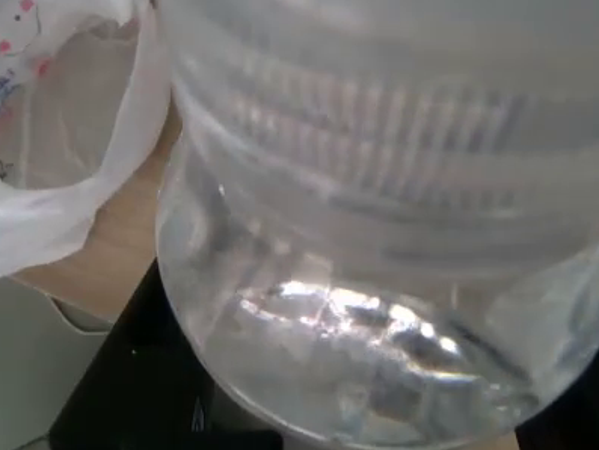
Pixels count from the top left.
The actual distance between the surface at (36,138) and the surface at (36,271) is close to fifteen centimetres.
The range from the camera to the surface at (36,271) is forty-seven centimetres.
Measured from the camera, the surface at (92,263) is forty-seven centimetres away.
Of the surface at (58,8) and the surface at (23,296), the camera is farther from the surface at (23,296).
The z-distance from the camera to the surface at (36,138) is fifty-two centimetres.
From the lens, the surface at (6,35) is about fifty centimetres away.
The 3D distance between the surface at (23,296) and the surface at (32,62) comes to eighty-nine centimetres.
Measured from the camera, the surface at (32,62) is fifty-three centimetres away.
